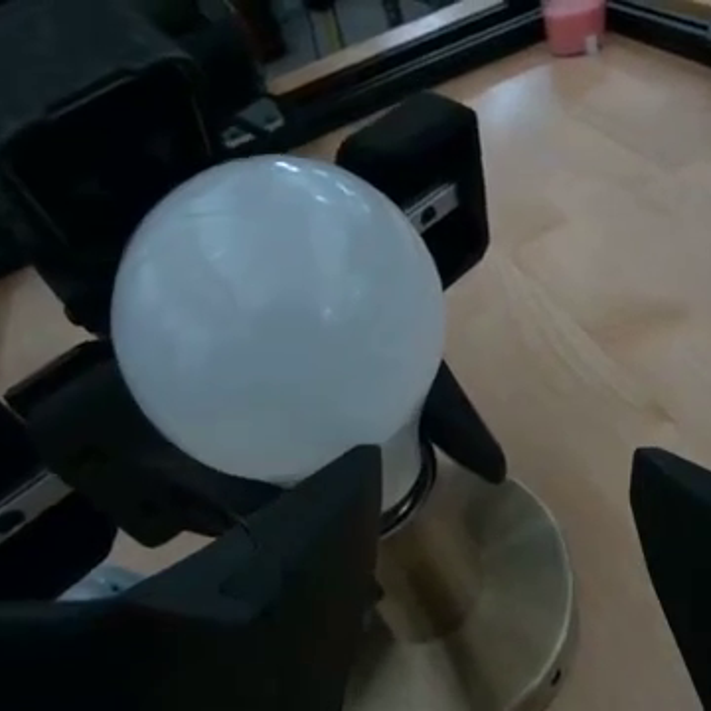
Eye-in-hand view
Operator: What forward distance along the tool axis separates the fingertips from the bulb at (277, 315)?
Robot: 6 mm
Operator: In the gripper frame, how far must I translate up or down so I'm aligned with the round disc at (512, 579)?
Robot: 81 mm down
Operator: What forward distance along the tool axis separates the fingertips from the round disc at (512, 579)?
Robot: 71 mm
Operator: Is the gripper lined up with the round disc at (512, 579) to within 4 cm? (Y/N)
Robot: N
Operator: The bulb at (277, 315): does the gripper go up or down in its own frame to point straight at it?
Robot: up
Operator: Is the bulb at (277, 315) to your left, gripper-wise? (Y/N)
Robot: Y
